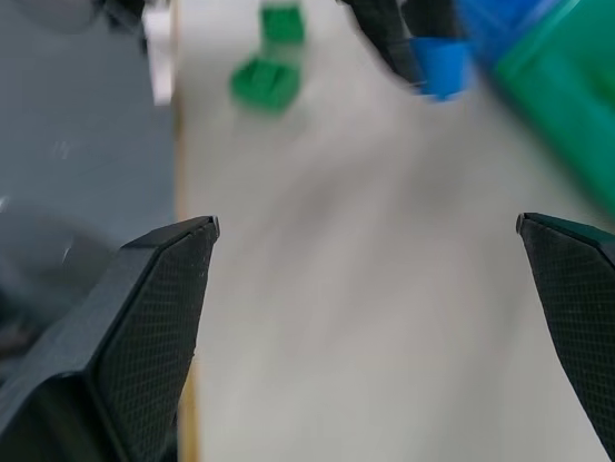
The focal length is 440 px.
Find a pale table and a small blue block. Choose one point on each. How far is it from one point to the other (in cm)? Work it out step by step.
Pale table: at (333, 294), depth ≈ 19.3 cm
Small blue block: at (442, 67), depth ≈ 18.3 cm
Difference across the image ≈ 10.7 cm
Depth difference = 19.3 − 18.3 = 1.0 cm
Total distance = √(difference across the image² + depth difference²) = √(10.7² + 1.0²) = 10.7 cm
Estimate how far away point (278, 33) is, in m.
0.318
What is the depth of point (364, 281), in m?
0.198
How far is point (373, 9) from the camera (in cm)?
18.5
